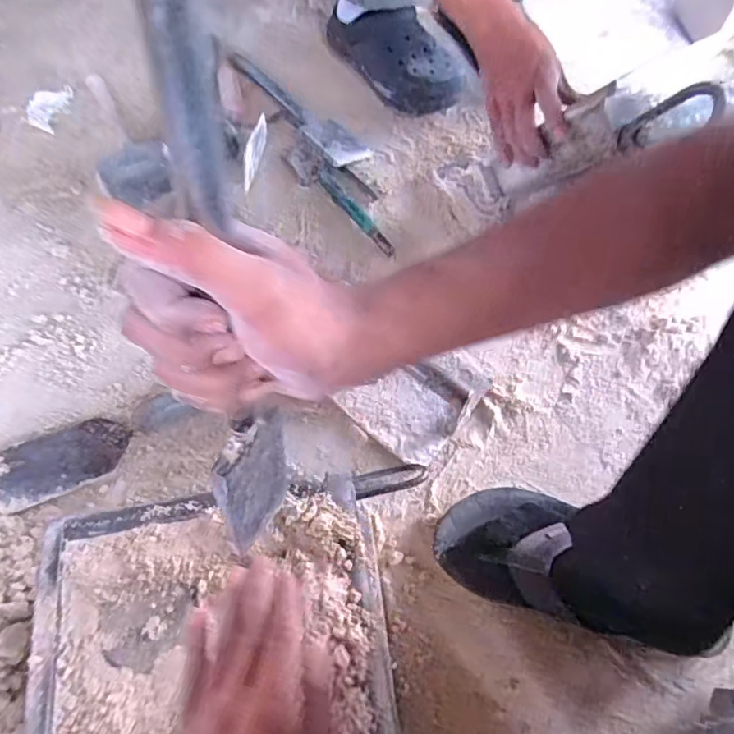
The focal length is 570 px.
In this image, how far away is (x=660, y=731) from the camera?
48.8 cm

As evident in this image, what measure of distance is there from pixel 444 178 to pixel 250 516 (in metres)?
0.590

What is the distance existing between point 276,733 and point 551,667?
0.323 metres

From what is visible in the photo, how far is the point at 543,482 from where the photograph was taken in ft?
1.957

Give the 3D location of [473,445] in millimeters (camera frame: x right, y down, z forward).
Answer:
(113, 84, 608)

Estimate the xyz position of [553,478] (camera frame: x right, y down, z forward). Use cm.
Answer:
(19.6, 11.7, 59.8)

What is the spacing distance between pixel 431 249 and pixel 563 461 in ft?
1.006

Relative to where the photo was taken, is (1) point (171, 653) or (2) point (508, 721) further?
(2) point (508, 721)

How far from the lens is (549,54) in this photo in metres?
0.595

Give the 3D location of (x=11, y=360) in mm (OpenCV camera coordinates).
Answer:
(-399, -7, 641)

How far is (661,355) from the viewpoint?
0.674 m

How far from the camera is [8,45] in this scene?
0.863 metres

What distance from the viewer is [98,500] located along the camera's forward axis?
563mm

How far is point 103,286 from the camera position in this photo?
27.55 inches

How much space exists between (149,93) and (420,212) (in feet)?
1.437

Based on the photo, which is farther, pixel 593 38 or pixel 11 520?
pixel 593 38

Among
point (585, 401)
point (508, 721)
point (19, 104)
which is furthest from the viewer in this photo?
point (19, 104)

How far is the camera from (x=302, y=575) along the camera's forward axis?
0.414 m

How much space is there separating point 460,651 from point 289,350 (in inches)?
15.75

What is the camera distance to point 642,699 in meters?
0.504

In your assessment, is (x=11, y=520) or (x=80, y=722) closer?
(x=80, y=722)

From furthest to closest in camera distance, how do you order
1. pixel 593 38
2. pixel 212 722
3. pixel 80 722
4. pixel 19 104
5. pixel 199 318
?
pixel 593 38, pixel 19 104, pixel 80 722, pixel 212 722, pixel 199 318

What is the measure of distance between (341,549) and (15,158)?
0.739 meters
